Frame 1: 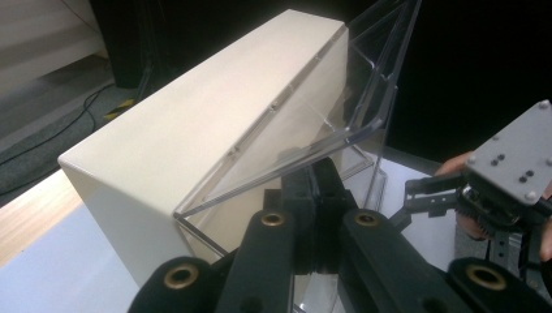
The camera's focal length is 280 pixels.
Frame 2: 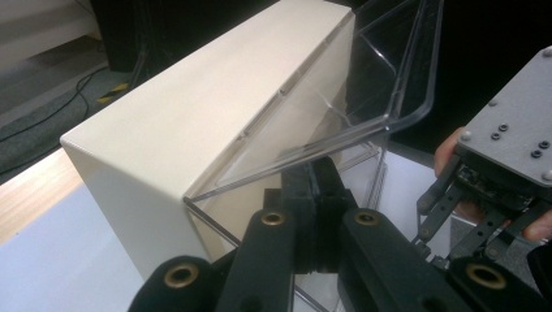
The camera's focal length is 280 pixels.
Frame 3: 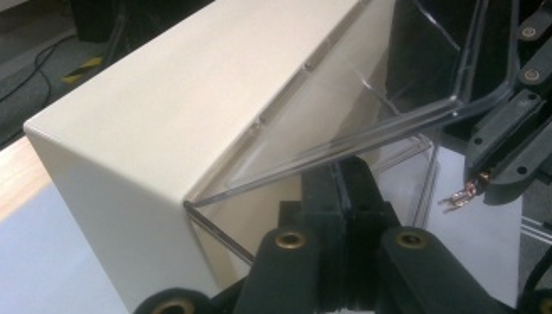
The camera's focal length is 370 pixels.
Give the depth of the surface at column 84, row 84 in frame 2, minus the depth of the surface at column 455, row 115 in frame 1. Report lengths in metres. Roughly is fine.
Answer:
0.53
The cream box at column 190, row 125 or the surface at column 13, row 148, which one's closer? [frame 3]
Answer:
cream box at column 190, row 125
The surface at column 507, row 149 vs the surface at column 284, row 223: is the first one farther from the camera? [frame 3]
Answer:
yes
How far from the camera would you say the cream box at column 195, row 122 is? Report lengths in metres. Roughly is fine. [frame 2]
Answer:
0.14
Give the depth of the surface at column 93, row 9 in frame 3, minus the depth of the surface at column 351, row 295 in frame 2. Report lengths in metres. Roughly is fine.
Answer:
1.49
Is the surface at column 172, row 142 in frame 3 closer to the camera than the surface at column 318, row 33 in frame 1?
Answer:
yes
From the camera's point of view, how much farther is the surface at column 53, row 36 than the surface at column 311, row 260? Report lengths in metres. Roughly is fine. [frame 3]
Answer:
1.70
